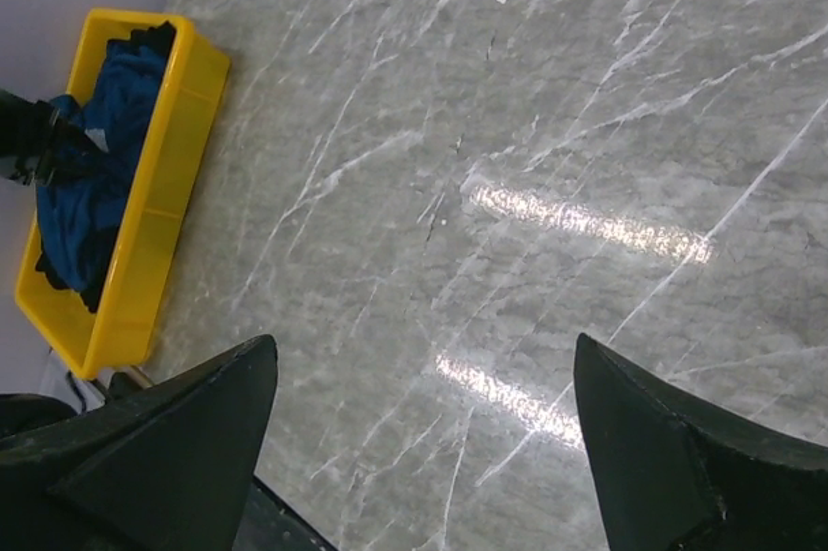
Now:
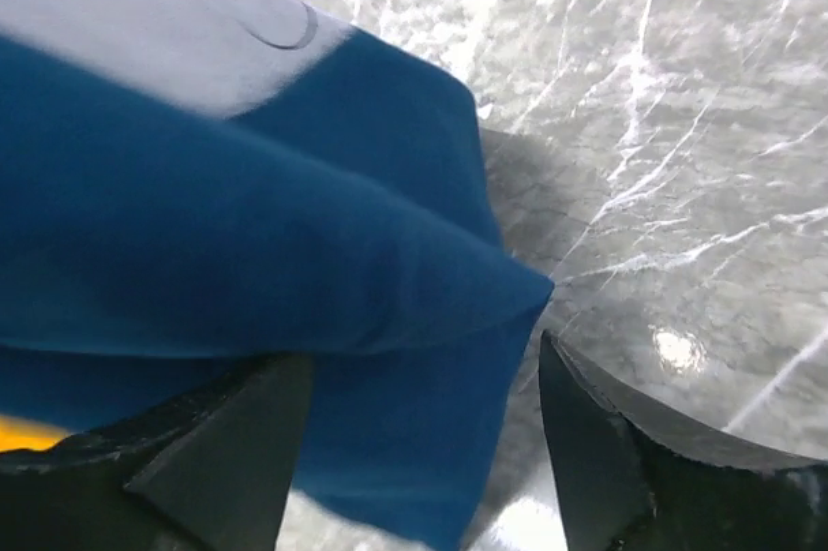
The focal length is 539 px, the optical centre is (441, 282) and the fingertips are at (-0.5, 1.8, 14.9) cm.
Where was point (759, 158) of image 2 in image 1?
[740, 10]
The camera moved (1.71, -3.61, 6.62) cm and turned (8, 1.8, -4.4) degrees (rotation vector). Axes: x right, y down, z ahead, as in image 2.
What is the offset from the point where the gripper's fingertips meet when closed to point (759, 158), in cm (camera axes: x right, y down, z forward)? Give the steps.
Same point in image 1: (740, 10)
Lens distortion: small
With the camera's turn undone = (740, 10) rotated by (-8, -1.8, 4.4) degrees = (719, 123)
Disparity in x = 719 - 759 = -40 px
Pixels from centre = 719 - 441 = 278 px
Depth = (focal length · move right - pixels from centre · move ahead) / disparity = (539 · 1.71 - 278 · 6.62) / (-40) = (921.69 - 1840.36) / (-40) = -918.67 / (-40) = 23.0 cm
Right of the camera ≈ 13.8 cm
Down from the camera ≈ -5.3 cm
Offset = (right, down, depth) - fingertips = (13.8, -5.3, 23.0) - (-0.5, 1.8, 14.9) = (14.3, -7.1, 8.1) cm
Between the fingers? no
